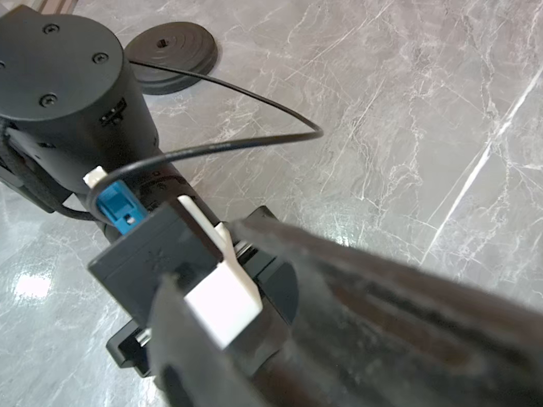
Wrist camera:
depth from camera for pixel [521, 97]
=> ~0.312 m
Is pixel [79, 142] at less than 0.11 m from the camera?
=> no
